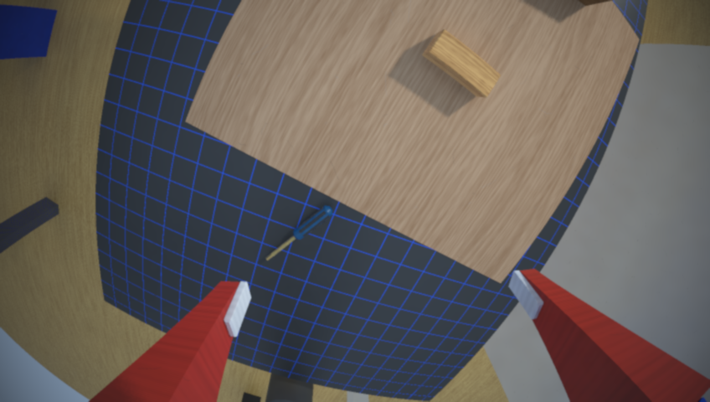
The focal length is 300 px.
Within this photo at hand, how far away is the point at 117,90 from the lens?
255 mm

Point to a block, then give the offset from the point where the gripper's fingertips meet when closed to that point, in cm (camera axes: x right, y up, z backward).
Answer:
(461, 64), offset (9.1, 15.1, -17.0)

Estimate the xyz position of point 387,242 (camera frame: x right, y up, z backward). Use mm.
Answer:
(37, -48, -338)

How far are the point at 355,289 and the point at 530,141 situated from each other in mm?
280

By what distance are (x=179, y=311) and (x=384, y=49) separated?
1.457 ft

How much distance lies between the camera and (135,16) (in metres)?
0.225

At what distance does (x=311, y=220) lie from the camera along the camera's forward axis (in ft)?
1.023

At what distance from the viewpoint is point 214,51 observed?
0.829 feet

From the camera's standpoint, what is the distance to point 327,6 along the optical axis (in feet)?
0.796

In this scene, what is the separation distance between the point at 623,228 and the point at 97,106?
201.7 cm

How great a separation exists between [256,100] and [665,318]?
2.285ft

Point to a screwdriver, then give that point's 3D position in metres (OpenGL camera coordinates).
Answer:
(306, 228), at (-0.052, -0.029, -0.312)

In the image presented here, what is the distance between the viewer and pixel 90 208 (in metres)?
1.225

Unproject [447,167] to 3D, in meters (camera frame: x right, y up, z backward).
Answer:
(0.100, 0.036, -0.307)

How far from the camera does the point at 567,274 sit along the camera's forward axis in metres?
0.546

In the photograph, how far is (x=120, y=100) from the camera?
0.853ft

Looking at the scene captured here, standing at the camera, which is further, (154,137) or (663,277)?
(663,277)

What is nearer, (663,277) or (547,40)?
(547,40)

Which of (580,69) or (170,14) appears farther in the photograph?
(580,69)
